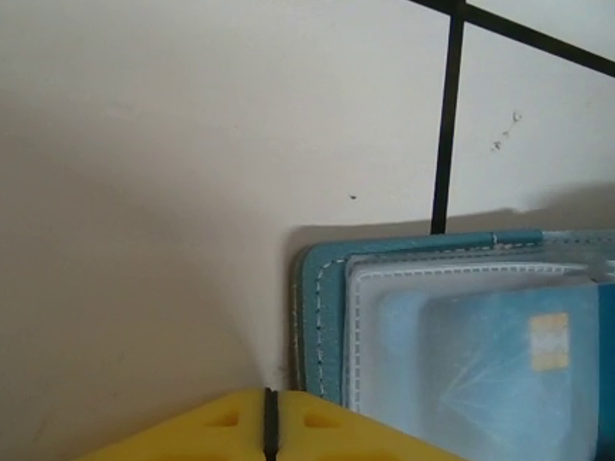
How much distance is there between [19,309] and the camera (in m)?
0.07

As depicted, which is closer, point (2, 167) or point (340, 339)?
point (2, 167)

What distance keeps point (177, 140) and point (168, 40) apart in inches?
0.60

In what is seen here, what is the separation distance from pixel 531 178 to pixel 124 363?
0.10 metres

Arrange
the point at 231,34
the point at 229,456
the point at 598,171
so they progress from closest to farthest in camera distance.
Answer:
the point at 229,456 → the point at 231,34 → the point at 598,171

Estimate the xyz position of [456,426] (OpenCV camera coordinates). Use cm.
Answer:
(2.7, 3.5, 10.4)

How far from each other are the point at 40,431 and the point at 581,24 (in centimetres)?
14.2

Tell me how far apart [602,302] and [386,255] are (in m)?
0.05

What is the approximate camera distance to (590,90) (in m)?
0.14

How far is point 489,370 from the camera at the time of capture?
107mm

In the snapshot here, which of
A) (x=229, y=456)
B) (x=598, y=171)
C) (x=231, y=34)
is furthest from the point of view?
(x=598, y=171)

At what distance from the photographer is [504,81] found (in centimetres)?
12.4

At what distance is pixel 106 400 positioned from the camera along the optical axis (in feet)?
0.27

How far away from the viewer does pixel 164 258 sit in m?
0.09

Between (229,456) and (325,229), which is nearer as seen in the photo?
(229,456)

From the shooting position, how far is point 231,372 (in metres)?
0.09

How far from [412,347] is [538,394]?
3.1 centimetres

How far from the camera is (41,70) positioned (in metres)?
0.07

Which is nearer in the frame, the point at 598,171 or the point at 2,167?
the point at 2,167

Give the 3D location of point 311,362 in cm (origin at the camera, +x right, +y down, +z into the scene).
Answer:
(0.0, 2.2, 9.6)

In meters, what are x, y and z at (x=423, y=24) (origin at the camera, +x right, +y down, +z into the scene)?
(0.023, -0.040, 0.111)

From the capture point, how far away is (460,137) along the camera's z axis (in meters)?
0.12
